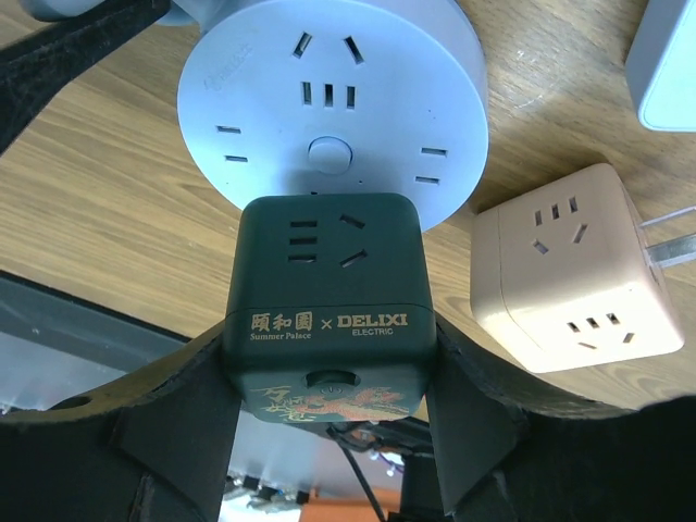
With scissors working down from the picture's top, which of the beige cube adapter at (x=571, y=266) or the round white socket hub do they reach first?
The round white socket hub
If this photo were flipped top-to-bottom, which side of the beige cube adapter at (x=571, y=266) would the round white socket hub be on: left or right?
Left
If a visual-servo error is the beige cube adapter at (x=571, y=266)'s pixel position minus the dark green cube plug adapter at (x=326, y=294)'s, does the x part of that error point left or right?
Right
